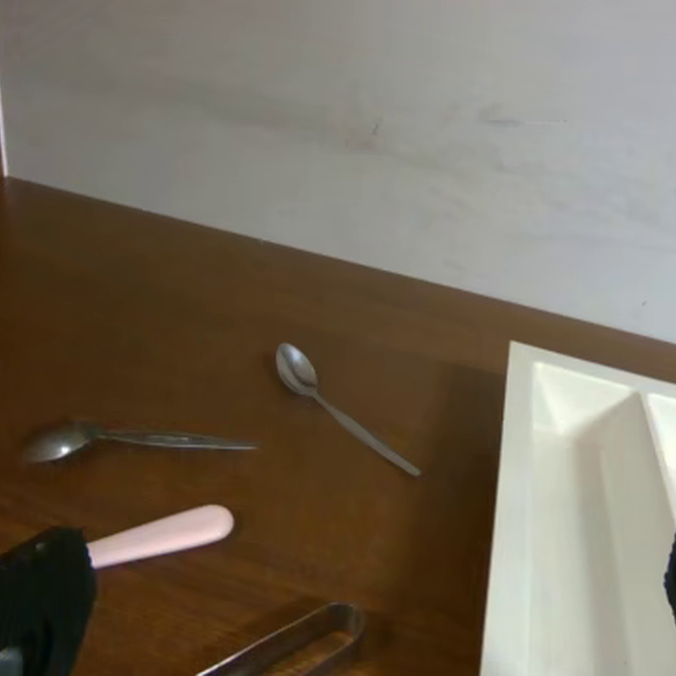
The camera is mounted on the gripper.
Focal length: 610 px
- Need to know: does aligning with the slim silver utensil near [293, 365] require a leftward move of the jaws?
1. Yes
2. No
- 1
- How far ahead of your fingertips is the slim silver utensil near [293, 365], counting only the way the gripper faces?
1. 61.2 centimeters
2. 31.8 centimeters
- 2
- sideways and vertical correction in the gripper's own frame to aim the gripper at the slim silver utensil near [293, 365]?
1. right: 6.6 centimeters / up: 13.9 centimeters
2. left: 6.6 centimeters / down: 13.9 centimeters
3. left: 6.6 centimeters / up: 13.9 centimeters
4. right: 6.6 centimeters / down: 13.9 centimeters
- 2
